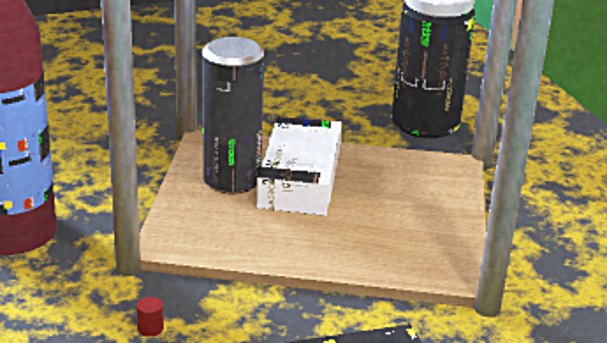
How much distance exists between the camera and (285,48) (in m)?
1.27

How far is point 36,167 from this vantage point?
34.09 inches

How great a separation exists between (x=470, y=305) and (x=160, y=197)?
29.0cm

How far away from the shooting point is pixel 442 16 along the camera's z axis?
102.8 centimetres

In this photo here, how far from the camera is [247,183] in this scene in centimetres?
96.5

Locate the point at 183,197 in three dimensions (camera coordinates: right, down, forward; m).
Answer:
(-0.107, 0.024, 0.961)

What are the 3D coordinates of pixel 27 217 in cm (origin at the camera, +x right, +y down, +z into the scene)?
(-22.8, 3.8, 87.9)

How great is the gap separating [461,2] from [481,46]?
28.1 centimetres

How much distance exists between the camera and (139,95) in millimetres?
1151

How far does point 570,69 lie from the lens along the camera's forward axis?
8.197ft

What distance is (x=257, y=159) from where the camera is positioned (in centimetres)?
96.3

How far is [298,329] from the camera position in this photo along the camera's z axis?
825 mm

